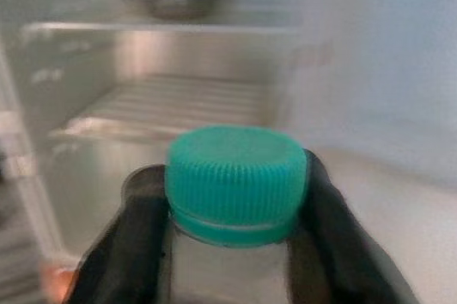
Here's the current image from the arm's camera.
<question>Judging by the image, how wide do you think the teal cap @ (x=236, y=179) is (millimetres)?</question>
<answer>Roughly 29 millimetres.</answer>
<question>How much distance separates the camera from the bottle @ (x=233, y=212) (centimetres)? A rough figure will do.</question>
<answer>Maybe 7 centimetres.</answer>
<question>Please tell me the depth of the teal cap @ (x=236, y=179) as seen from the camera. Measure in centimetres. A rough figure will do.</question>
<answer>Maybe 6 centimetres.</answer>
